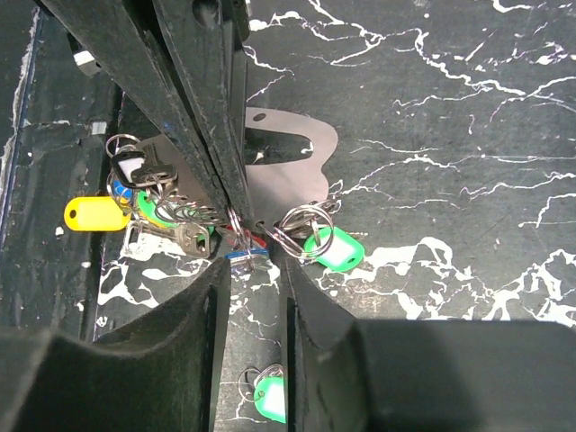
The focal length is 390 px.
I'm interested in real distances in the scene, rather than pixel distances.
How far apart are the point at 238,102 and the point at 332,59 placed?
0.121m

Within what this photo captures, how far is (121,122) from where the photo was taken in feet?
0.860

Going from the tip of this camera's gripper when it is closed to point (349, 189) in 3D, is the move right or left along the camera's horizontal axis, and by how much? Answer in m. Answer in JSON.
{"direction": "right", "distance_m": 0.052}

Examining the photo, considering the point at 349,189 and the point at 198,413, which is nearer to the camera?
the point at 198,413

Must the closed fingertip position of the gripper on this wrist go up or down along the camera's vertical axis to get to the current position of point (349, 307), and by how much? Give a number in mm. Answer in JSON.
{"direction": "down", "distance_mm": 35}

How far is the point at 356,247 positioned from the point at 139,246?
0.134 m

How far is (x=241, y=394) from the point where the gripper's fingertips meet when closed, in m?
0.112

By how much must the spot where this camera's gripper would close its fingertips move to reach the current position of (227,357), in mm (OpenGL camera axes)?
(-22, -64, -78)

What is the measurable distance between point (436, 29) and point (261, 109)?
132 millimetres

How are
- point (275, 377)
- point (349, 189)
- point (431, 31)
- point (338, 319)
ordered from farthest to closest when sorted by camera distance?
point (431, 31) → point (349, 189) → point (275, 377) → point (338, 319)

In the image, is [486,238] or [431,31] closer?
[486,238]

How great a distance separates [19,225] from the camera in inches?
9.87

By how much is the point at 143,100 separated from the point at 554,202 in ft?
0.790

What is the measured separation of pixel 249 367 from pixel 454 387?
21.1cm

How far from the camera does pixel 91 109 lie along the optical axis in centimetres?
26.6

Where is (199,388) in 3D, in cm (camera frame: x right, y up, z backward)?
(-2.0, -4.0, -8.8)

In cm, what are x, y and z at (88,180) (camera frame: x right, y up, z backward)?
(-13.4, 2.4, -25.6)

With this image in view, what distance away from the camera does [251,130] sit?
0.821 feet

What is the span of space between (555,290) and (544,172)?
72mm

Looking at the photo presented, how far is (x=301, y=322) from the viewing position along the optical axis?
8.3 centimetres

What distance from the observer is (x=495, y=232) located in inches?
9.38

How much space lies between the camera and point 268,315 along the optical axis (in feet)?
0.759

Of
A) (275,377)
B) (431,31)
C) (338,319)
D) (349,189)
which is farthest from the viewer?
(431,31)

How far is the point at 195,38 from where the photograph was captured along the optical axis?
11.8 centimetres

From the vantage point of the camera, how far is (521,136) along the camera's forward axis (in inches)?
9.87

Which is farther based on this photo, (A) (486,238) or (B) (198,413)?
(A) (486,238)

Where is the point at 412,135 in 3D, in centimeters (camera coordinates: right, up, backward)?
(7.9, 5.2, -25.3)
